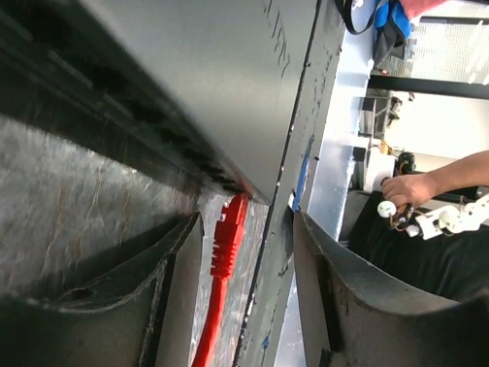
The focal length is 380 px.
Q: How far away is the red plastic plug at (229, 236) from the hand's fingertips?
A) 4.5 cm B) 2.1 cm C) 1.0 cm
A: C
